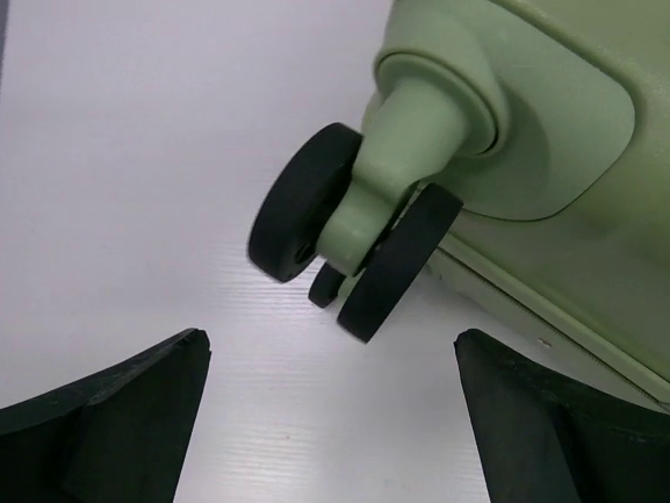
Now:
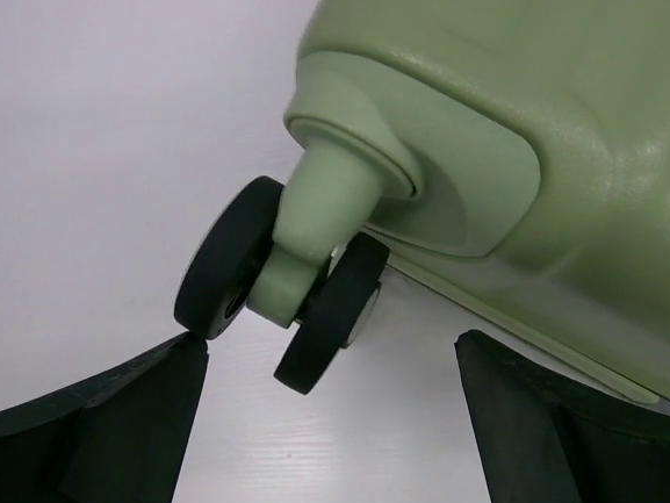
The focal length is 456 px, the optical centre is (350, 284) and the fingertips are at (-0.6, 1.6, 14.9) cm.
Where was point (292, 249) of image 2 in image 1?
[372, 179]
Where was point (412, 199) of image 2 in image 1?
[487, 154]
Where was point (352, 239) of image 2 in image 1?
[424, 189]
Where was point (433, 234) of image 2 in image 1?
[499, 197]
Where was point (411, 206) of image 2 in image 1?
[481, 166]
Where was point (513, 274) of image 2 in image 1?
[575, 240]
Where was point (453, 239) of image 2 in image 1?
[522, 200]
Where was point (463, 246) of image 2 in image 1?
[532, 206]
